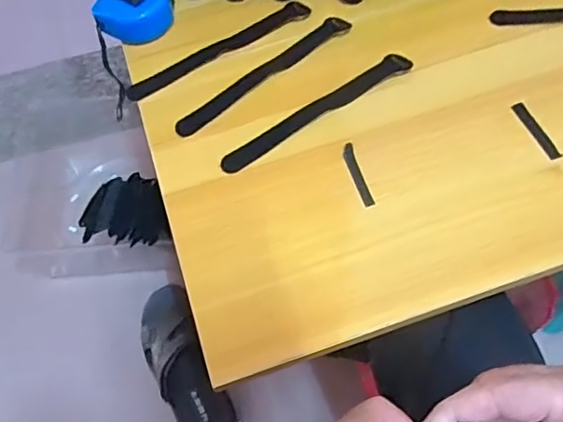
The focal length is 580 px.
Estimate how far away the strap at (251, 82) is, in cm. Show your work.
Opposite edges: (176, 132), (343, 21)
Real size ≈ 18.7 cm
Apparent size = √((343 - 176)² + (132 - 21)²) = 201 px
Distance = focal length × real size / apparent size = 580 × 18.7 / 201 = 54.0 cm
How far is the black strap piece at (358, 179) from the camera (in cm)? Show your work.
Opposite edges: (345, 144), (369, 206)
Real size ≈ 5.5 cm
Apparent size = √((369 - 345)² + (206 - 144)²) = 66 px
Distance = focal length × real size / apparent size = 580 × 5.5 / 66 = 48.3 cm
